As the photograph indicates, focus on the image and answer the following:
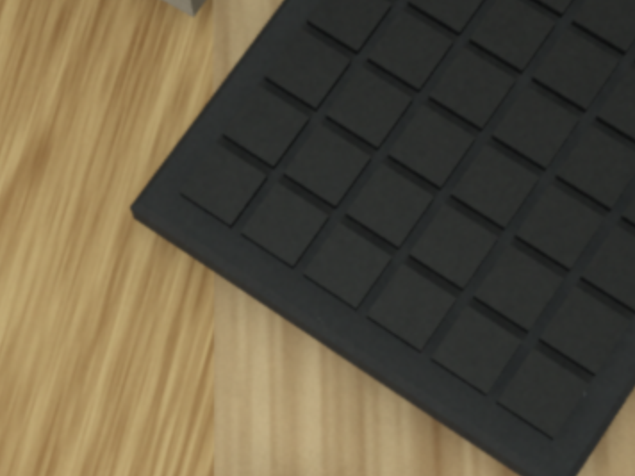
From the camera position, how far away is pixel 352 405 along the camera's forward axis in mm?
426

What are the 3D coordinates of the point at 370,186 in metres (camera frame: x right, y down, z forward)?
(0.013, -0.013, 0.425)

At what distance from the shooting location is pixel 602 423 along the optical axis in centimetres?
41.0

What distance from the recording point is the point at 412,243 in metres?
0.424

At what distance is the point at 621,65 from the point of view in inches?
17.20

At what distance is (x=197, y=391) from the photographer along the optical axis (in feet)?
1.408

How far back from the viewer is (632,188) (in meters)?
0.427

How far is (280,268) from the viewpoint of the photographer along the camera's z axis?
422 millimetres

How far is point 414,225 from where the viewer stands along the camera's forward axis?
0.423 metres

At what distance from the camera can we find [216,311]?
43.3cm

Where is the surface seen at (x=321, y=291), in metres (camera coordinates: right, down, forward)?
(0.001, 0.013, 0.420)
